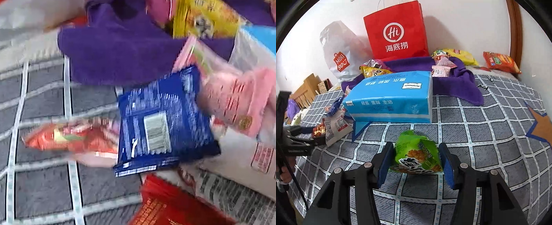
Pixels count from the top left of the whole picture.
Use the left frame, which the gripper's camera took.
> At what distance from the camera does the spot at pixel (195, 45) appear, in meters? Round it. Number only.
0.15
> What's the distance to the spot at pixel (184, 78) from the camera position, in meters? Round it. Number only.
0.14
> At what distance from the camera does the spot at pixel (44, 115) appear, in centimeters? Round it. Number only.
18
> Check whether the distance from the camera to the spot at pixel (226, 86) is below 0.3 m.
yes
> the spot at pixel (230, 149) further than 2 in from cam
yes
